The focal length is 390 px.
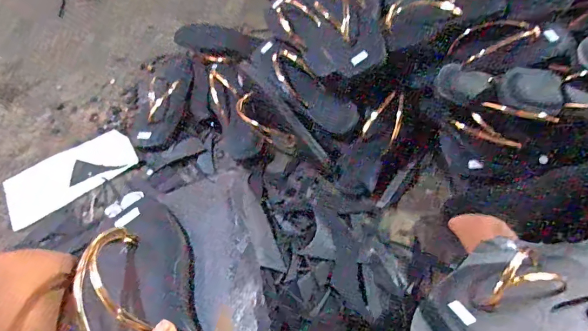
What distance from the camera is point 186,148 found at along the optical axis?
2.412 ft

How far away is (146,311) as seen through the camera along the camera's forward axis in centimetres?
28.7

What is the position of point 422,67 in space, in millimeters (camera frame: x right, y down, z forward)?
(212, -162, 649)

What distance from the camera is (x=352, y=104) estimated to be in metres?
0.67

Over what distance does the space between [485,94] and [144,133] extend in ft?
1.97

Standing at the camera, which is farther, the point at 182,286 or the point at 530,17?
the point at 530,17

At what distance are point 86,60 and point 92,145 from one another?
222 mm

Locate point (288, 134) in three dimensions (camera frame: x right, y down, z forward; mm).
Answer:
(-10, -54, 695)

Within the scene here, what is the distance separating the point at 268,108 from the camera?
712 mm

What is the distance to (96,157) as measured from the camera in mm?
768

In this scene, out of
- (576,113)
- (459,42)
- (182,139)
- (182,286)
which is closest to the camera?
(182,286)

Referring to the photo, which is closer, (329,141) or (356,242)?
(356,242)

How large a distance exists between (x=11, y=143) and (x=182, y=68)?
37.5 cm

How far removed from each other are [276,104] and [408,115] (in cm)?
23.0

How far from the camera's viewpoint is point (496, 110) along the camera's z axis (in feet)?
2.03

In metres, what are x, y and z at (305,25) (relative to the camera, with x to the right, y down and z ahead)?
(0.020, -0.250, 0.703)

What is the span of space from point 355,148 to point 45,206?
557 mm

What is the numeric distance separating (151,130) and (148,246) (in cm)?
46.2

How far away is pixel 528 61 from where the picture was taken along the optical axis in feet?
1.98

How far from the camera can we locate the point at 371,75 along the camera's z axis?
658 millimetres

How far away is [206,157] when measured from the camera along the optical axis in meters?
0.72

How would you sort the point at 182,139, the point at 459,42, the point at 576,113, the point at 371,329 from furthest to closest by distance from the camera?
the point at 182,139
the point at 459,42
the point at 576,113
the point at 371,329

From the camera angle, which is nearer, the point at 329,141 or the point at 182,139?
the point at 329,141
